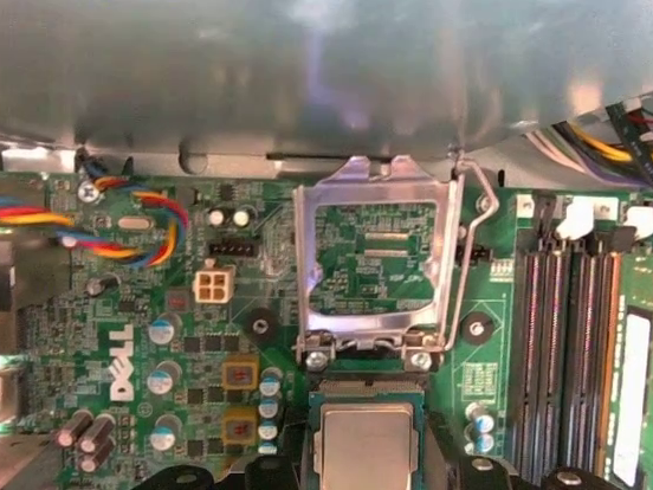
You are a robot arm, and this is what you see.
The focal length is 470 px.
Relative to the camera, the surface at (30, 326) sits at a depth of 158 millimeters.
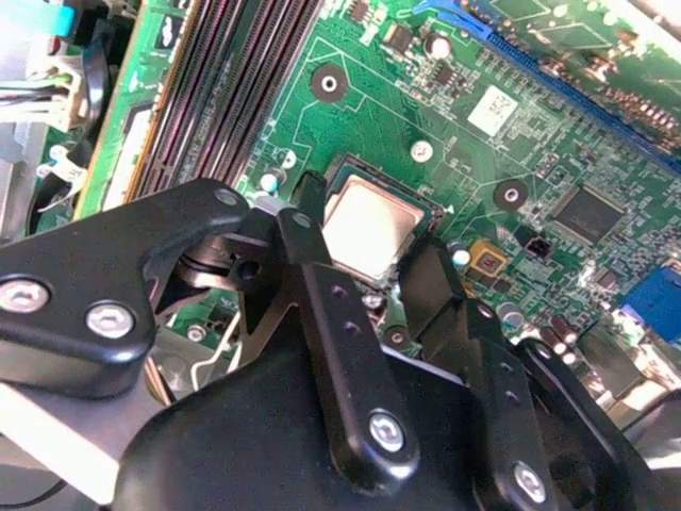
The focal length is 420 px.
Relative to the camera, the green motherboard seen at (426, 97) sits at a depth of 139 millimeters.
